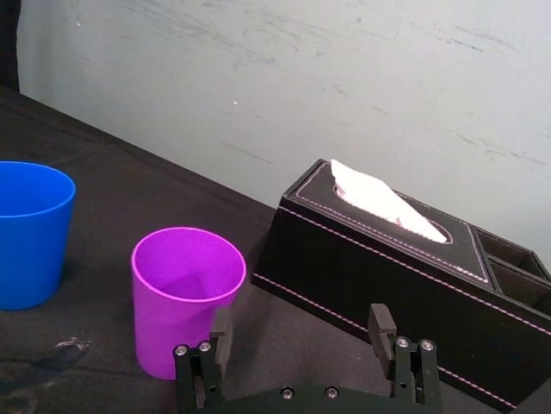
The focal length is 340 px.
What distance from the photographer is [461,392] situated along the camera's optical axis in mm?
280

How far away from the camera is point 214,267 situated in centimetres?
22.7

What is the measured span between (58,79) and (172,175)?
608 millimetres

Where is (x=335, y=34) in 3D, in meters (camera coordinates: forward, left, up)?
(0.576, -0.097, 0.305)

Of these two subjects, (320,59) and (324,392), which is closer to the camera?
(324,392)

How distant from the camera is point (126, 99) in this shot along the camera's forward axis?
76.6cm

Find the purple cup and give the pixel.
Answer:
(185, 297)

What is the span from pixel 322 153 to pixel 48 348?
1.786ft

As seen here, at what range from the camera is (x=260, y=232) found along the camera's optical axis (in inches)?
15.40

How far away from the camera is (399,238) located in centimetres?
26.8

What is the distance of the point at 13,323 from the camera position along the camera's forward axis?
214 mm

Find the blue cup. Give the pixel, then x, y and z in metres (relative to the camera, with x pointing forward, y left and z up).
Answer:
(30, 233), at (0.191, 0.141, -0.012)

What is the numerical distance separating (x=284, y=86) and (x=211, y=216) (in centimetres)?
35.8

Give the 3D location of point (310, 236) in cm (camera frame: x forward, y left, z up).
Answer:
(27.4, -2.5, -2.0)

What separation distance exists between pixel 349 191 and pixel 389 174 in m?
0.363

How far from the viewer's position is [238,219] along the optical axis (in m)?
0.399

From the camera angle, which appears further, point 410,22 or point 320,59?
point 320,59

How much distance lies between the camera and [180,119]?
2.426 ft

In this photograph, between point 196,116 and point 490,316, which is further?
point 196,116
